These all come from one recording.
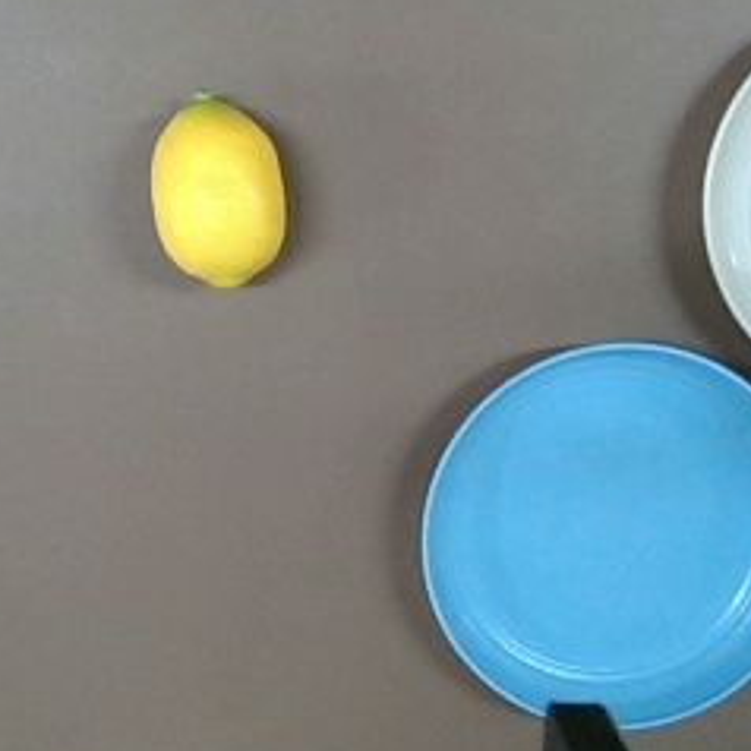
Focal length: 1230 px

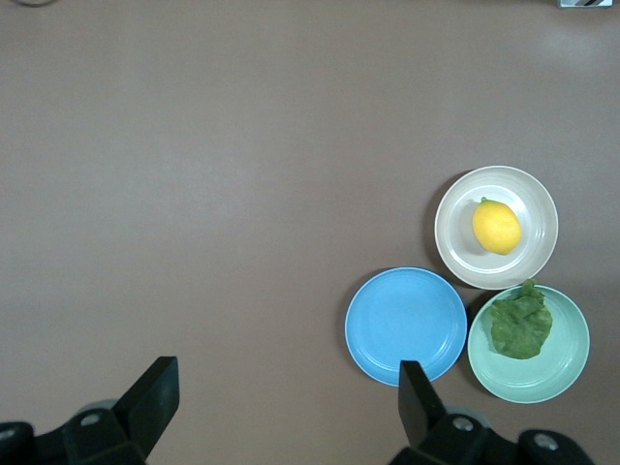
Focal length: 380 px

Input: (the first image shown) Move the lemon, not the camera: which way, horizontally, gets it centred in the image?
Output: right
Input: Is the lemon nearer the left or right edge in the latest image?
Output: right
